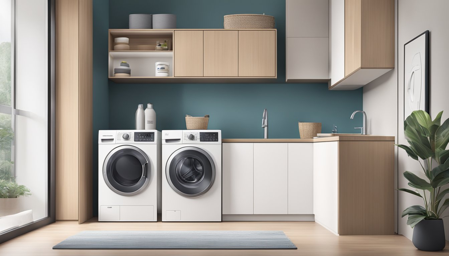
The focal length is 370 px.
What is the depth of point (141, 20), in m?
3.938
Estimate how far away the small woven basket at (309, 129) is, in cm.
385.4
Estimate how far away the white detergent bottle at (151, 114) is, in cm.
378.9
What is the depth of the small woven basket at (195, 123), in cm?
373.6
